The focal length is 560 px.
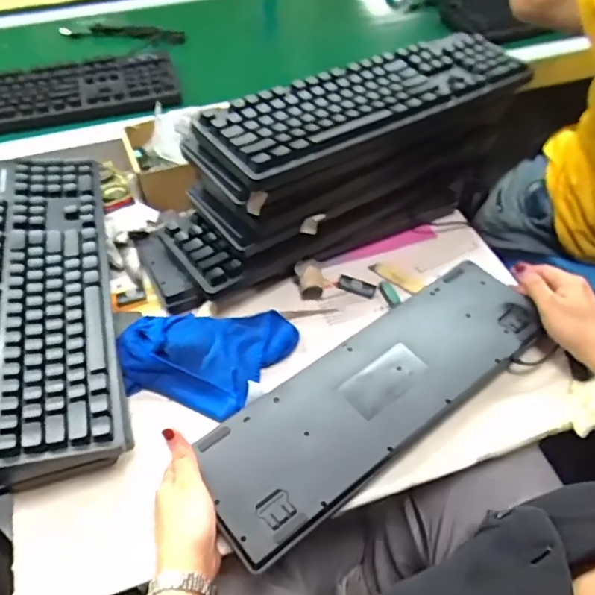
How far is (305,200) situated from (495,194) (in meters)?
0.609

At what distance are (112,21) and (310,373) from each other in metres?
0.952

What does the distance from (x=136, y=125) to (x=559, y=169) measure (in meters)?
0.734

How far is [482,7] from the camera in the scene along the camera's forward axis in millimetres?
1014

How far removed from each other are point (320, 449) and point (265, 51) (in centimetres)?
112.7

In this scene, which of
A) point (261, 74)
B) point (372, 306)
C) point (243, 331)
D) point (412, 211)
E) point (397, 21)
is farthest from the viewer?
point (261, 74)

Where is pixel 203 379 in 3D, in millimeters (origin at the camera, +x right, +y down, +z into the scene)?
(-104, 91, 611)

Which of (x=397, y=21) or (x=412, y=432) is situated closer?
(x=412, y=432)

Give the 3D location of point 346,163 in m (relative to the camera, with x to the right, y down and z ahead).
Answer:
(0.055, -0.150, 0.621)

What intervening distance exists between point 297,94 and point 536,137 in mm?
654

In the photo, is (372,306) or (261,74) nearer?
(372,306)

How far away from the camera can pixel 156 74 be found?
90.8 centimetres

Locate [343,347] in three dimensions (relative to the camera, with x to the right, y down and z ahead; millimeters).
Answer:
(51, 56, 623)

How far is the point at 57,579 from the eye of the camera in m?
0.508

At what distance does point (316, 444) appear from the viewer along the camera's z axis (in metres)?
0.550

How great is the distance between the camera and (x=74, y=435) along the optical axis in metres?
0.492

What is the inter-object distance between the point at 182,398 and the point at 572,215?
0.781 metres

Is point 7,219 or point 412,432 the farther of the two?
point 7,219

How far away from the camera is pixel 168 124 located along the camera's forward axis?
0.793 meters

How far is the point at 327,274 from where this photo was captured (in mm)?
739

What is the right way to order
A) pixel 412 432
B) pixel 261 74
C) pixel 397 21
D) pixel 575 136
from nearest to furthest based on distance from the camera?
1. pixel 412 432
2. pixel 575 136
3. pixel 397 21
4. pixel 261 74

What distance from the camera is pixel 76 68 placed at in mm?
910

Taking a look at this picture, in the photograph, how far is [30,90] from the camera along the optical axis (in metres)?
0.874
